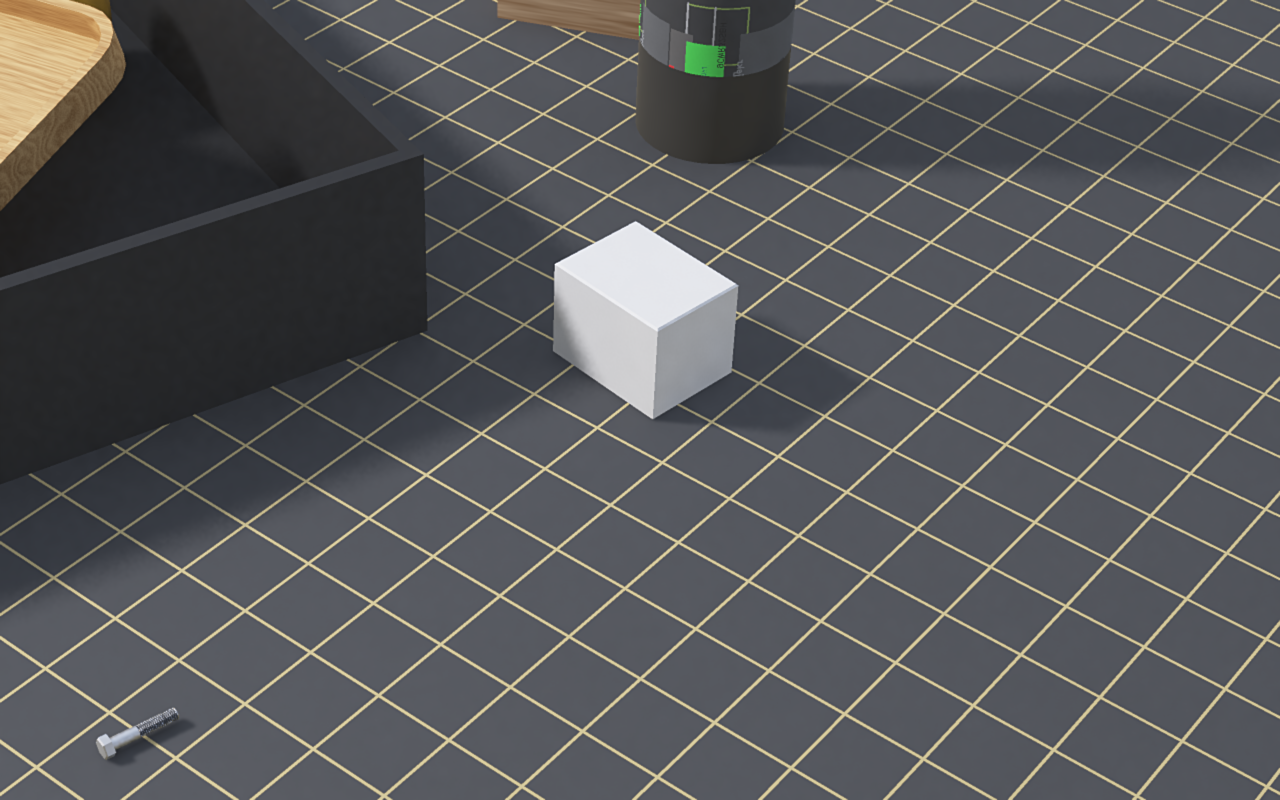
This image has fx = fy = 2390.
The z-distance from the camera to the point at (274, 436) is 80 cm.
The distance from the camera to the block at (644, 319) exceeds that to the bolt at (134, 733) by 10 cm.
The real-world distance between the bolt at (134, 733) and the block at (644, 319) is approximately 22 cm.
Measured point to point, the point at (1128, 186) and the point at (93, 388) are 41 cm apart.
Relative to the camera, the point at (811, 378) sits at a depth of 84 cm.
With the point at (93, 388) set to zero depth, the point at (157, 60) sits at 20 cm.
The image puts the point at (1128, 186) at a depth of 94 cm.
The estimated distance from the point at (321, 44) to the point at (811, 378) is 29 cm.
